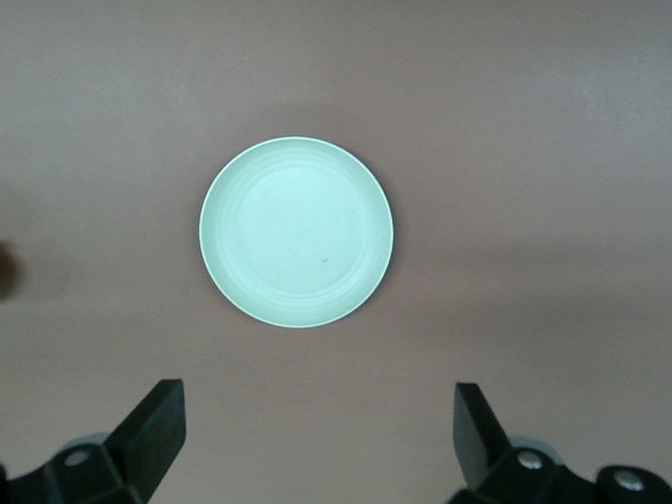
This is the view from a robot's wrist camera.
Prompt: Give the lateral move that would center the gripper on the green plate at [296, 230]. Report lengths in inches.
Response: left by 2.1 inches

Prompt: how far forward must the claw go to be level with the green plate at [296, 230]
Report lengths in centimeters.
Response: 39.9 centimeters

